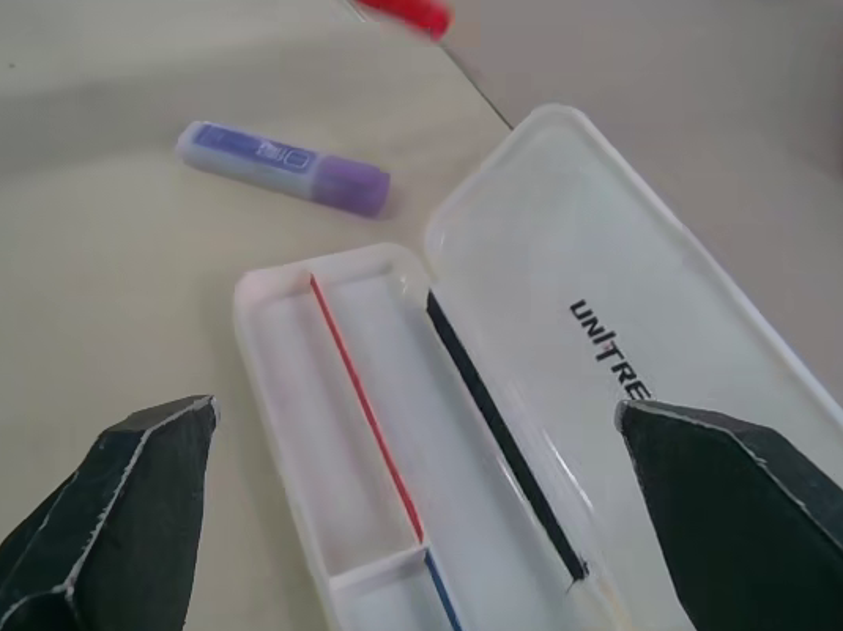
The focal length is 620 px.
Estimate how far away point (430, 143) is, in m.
0.350
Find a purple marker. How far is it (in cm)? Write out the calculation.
Pixel: (328, 180)
Opposite edges: (180, 137), (386, 196)
Size in pixels = √((386 − 180)² + (196 − 137)²) = 214 px
True size ≈ 11.3 cm
Depth = focal length × true size ÷ size in pixels = 620 × 11.3 ÷ 214 = 32.7 cm
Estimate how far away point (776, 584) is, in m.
0.068
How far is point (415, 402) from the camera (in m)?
0.256
